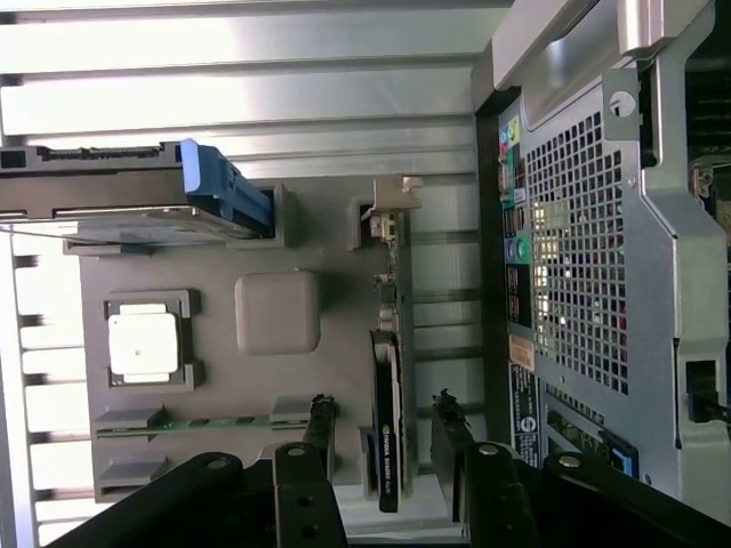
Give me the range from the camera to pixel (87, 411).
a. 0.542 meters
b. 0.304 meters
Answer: b
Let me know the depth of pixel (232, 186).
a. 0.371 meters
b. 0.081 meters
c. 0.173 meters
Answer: c
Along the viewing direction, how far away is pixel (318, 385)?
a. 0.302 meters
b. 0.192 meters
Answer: a
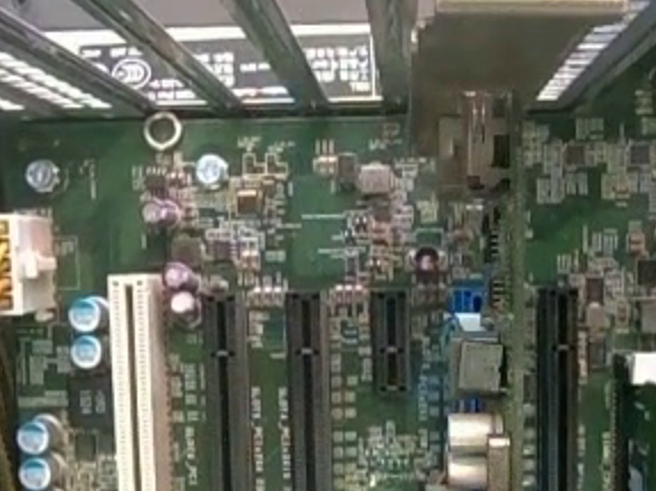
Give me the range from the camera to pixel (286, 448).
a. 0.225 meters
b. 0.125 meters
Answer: a
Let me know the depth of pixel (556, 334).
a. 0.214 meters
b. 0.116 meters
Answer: a
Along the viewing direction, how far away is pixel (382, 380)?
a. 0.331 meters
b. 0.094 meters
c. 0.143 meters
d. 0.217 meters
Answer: d
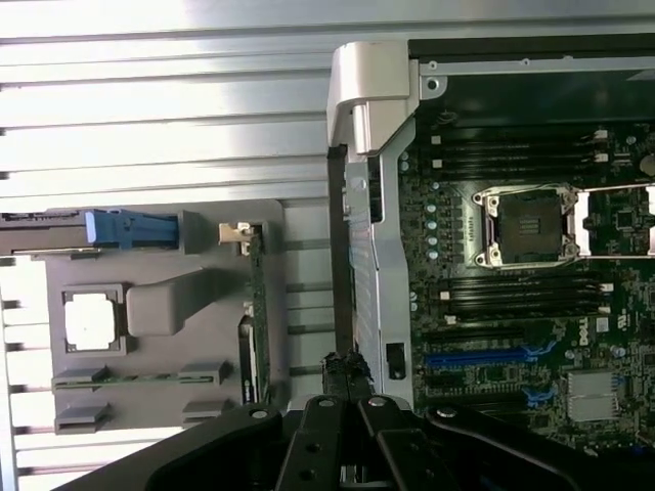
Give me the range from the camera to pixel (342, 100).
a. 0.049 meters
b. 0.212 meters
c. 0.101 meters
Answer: b
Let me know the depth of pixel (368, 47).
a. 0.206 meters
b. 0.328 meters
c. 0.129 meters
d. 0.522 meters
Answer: a
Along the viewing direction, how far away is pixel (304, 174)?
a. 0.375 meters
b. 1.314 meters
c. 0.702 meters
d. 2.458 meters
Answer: a
